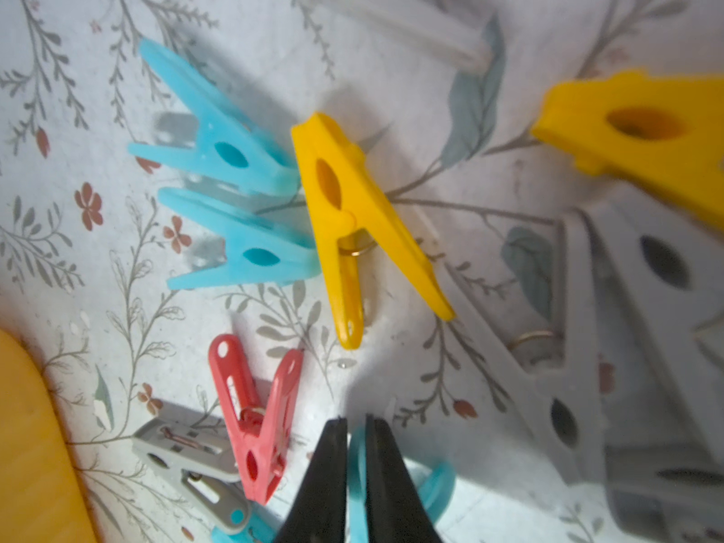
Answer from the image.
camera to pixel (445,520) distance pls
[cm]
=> around 9.8 centimetres
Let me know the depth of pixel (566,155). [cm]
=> around 6.6 centimetres
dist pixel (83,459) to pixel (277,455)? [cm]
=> around 14.4 centimetres
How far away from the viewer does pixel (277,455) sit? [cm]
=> around 10.5 centimetres
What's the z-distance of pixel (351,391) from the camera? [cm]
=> around 9.8 centimetres
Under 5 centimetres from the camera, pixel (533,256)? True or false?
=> false
